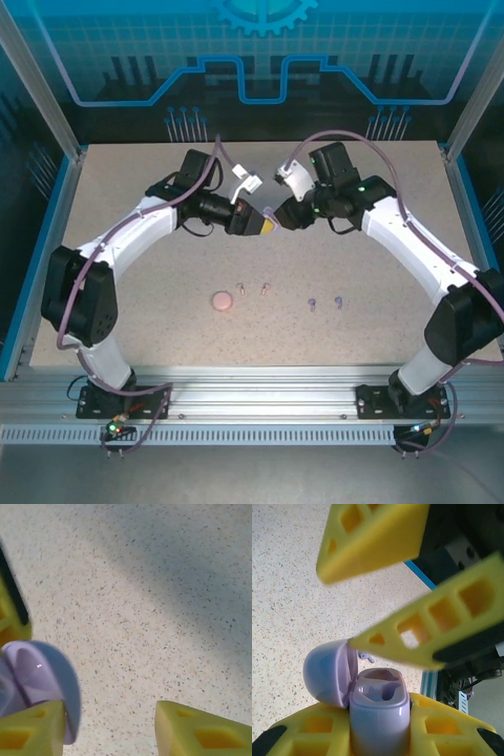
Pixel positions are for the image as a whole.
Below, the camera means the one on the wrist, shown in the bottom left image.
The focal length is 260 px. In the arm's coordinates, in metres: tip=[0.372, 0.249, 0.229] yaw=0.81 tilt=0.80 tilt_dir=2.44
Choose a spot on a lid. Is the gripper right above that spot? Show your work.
Lid: pixel (42, 680)
Where the gripper would land: (120, 710)
Error right in the picture ≈ -0.023 m
Error up in the picture ≈ 0.011 m
Picture right, in the arm's axes = (cos(yaw), sin(yaw)) = (cos(0.81), sin(0.81)) = (0.689, 0.724)
Picture up, in the arm's axes = (-sin(yaw), cos(yaw)) = (-0.724, 0.689)
Move = error right × picture right + error up × picture up = -0.023 × (0.689, 0.724) + 0.011 × (-0.724, 0.689) = (-0.024, -0.009) m
Target = tip + move = (0.372, 0.249) + (-0.024, -0.009) = (0.348, 0.240) m
Length of the move = √((-0.024)² + (-0.009)²) = 0.026 m
Lined up (within 0.02 m)? 0.026 ≥ 0.02, so no
